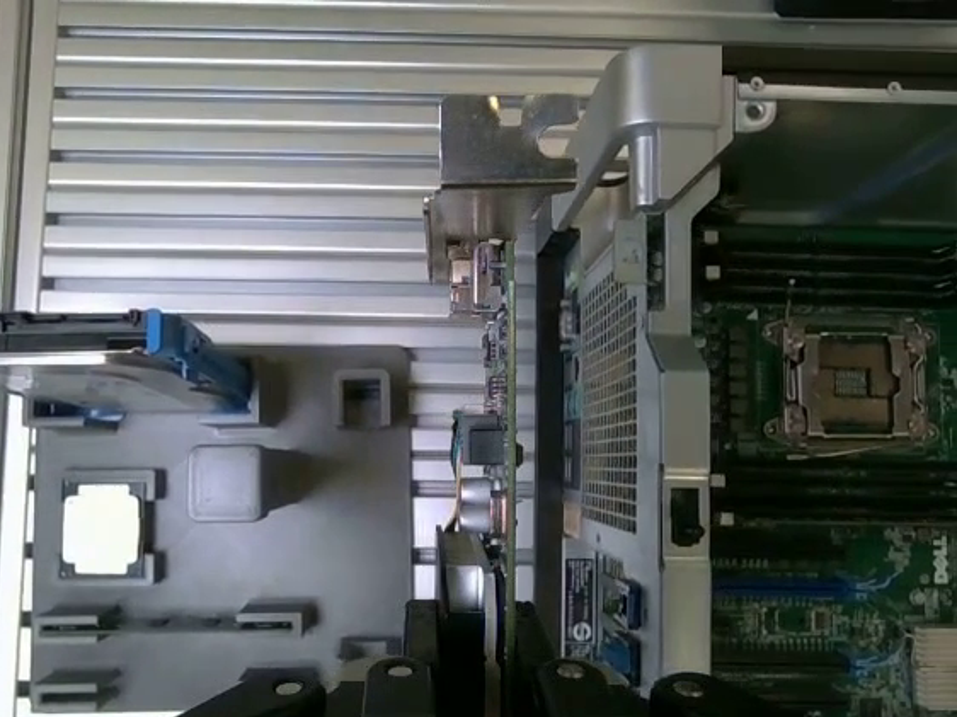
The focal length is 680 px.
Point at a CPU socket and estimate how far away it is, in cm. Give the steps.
Position in the image: (852, 378)
Endpoints: (781, 383), (924, 381)
Size in the image = sqrt((924 - 781)^2 + (383 - 381)^2) = 143 px
Real size ≈ 8.4 cm
Distance from the camera = focal length * real size / size in the image = 680 * 8.4 / 143 = 39.9 cm
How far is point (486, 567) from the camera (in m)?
0.147
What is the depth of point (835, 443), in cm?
37.7
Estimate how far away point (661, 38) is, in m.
0.421
